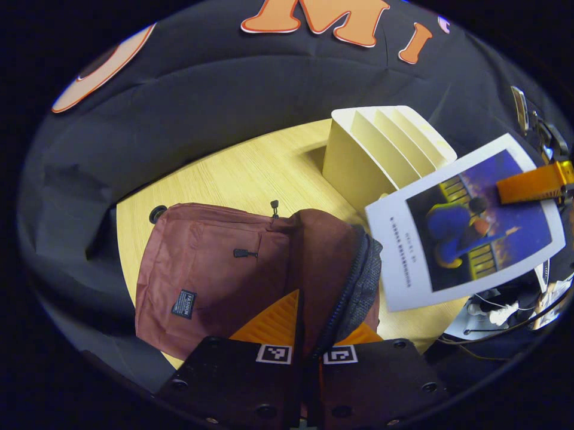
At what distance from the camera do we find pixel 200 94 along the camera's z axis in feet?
0.82

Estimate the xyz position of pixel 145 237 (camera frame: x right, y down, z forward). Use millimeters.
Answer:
(-328, 58, 351)

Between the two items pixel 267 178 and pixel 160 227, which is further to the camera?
pixel 267 178

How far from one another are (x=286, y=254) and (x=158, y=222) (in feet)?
0.74

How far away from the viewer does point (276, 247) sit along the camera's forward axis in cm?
28.4

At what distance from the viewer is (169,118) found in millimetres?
269

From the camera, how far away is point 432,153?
37.2 cm

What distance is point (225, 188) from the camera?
44.9 cm

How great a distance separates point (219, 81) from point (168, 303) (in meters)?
0.41

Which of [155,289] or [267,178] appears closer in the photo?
[155,289]

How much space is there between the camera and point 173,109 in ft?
0.84

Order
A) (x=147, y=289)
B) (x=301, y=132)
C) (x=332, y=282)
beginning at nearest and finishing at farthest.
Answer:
1. (x=332, y=282)
2. (x=147, y=289)
3. (x=301, y=132)

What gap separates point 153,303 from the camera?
200mm

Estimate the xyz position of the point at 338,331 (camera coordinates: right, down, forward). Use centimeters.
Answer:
(2.5, 6.8, 7.9)

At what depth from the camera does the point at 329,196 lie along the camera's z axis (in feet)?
1.47

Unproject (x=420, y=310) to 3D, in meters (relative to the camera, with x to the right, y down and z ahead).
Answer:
(0.291, 0.242, 0.297)

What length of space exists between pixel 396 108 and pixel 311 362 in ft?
2.02

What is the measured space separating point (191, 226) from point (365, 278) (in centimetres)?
27.7

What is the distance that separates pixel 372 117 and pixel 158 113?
1.575ft

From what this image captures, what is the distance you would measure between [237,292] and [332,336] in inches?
7.87

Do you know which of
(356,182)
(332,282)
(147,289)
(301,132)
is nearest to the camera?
(332,282)

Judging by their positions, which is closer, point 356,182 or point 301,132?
point 356,182

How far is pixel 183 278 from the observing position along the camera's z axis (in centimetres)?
24.2
